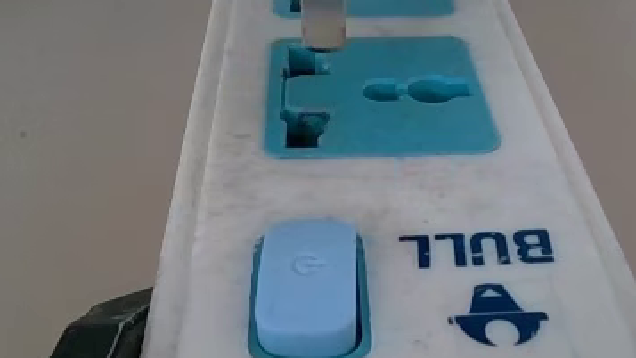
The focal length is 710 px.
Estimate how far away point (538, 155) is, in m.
0.10
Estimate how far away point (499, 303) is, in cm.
7.6
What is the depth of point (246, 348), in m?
0.07
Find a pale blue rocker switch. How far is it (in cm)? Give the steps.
Pixel: (303, 289)
Opposite edges: (255, 289), (357, 289)
Size in pixels = 357 - 255 = 102 px
True size ≈ 1.1 cm
Depth = focal length * true size / size in pixels = 710 * 1.1 / 102 = 7.7 cm
